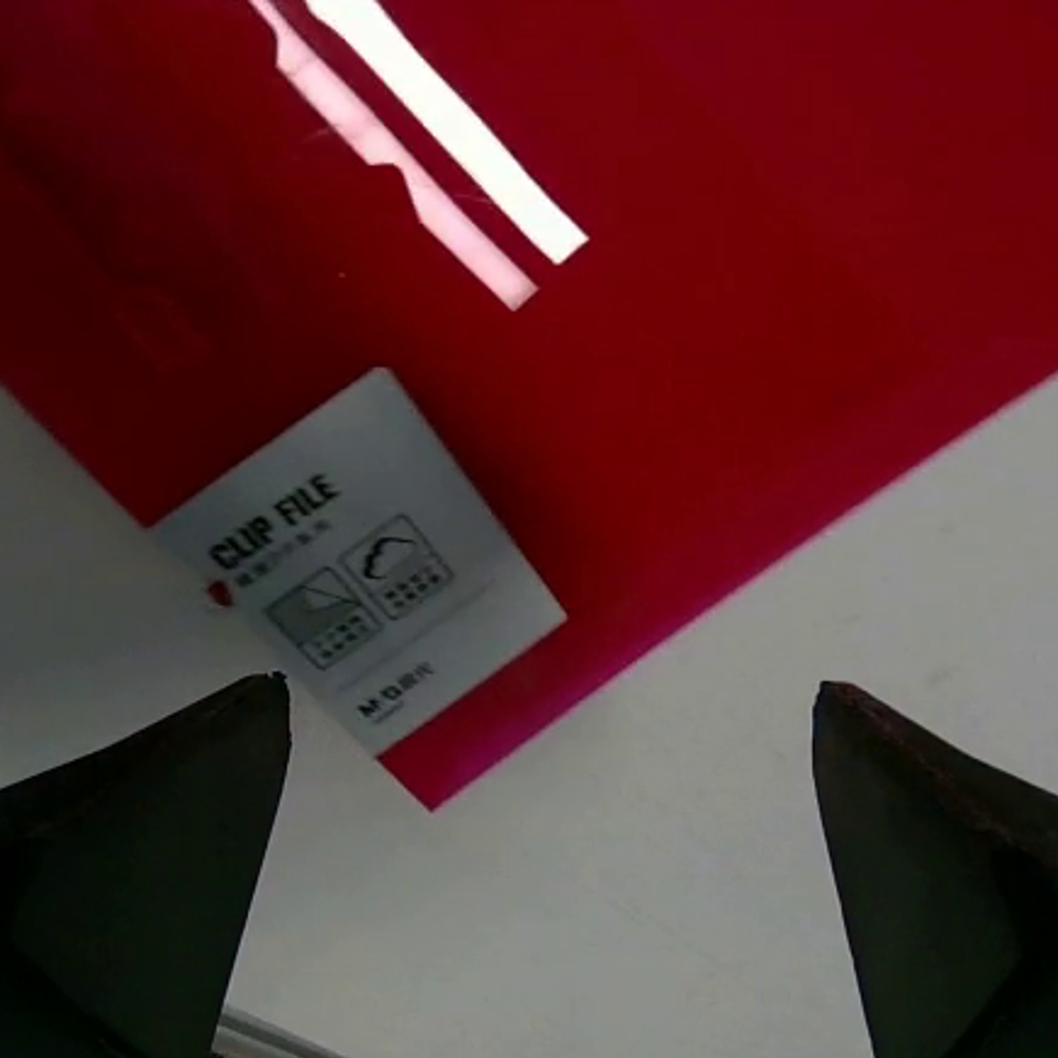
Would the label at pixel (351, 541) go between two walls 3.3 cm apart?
no
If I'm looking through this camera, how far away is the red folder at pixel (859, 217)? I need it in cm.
roughly 19.2 cm
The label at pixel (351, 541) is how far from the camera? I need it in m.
roughly 0.187 m
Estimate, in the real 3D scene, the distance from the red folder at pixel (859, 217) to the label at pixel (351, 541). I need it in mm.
roughly 121 mm
